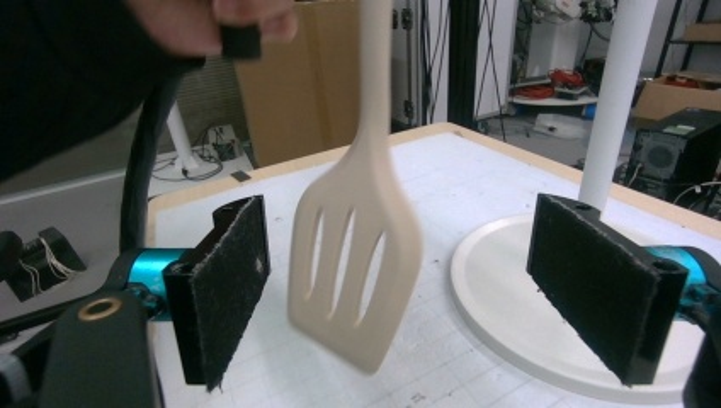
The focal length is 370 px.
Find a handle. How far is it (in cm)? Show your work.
Location: (238, 38)
Opposite edges: (221, 42), (259, 42)
Size in the image = 259 − 221 = 38 px
True size ≈ 2.3 cm
Distance from the camera = focal length × true size / size in the image = 370 × 2.3 / 38 = 22.4 cm
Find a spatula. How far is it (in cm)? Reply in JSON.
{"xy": [356, 249], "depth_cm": 15.4}
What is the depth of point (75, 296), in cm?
146.9
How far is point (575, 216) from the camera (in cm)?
8.5
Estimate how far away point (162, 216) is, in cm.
50.0
